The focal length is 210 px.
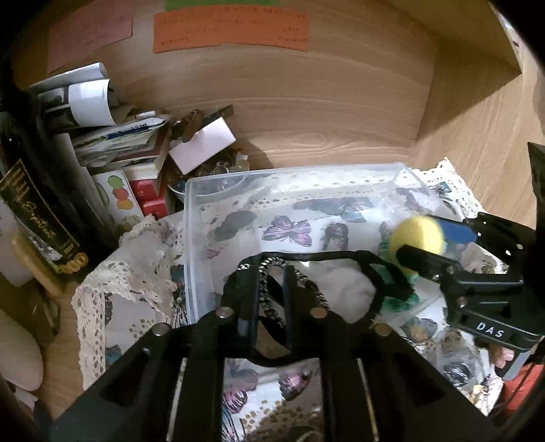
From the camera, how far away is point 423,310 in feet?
0.532

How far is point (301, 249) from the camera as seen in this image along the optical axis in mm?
217

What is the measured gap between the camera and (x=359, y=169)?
215 mm

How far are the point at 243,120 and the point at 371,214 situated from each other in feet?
0.736

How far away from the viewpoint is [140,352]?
5.2 cm

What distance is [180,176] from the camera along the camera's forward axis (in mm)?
222

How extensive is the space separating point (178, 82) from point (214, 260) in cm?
22.9

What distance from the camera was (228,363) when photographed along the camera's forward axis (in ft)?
0.422

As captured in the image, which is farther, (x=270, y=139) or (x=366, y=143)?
(x=366, y=143)

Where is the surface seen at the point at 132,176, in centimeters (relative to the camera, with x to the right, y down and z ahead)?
(-13.6, -4.3, 16.8)

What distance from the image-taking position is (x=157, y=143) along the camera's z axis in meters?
0.177

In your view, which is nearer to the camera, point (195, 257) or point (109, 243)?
point (195, 257)

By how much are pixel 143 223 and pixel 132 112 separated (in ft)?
0.445

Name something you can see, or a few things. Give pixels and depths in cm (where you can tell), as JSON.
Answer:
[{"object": "clear plastic bin", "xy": [191, 238]}, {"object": "black-and-white braided hair tie", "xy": [264, 272]}, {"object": "yellow felt ball", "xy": [417, 236], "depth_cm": 13.6}, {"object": "black band", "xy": [375, 272]}]

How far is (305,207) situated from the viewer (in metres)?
0.262

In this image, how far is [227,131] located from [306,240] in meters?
0.150

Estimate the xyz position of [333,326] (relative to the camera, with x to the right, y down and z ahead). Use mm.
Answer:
(23, 39, 68)

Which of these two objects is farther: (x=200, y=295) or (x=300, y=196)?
(x=300, y=196)
